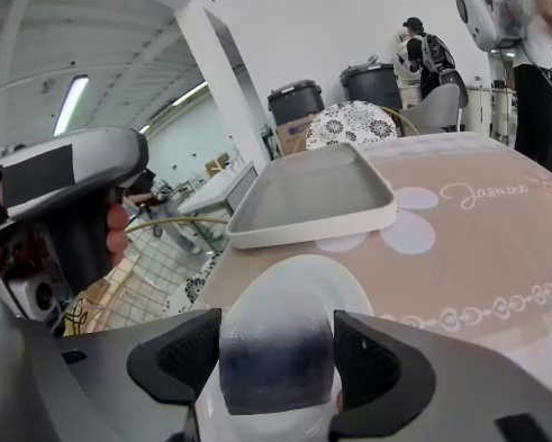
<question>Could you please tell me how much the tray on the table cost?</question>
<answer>I'm sorry, but the photo doesn't show what the tray cost, so I can't tell.</answer>
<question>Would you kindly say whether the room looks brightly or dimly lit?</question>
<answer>The room looks brightly lit.</answer>
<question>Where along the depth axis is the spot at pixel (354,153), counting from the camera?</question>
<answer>0.322 m</answer>
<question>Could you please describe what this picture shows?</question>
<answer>A gripper holds a greyish block over a white plate on a table with a patterned cloth, with a rectangular tray behind it and people and equipment in a white-walled workspace beyond.</answer>
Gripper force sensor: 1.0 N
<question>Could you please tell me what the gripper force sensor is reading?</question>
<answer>The gripper force sensor is reading 1.0 N.</answer>
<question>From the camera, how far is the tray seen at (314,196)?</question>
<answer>0.261 m</answer>
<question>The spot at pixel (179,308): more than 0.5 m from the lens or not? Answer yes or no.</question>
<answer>No</answer>
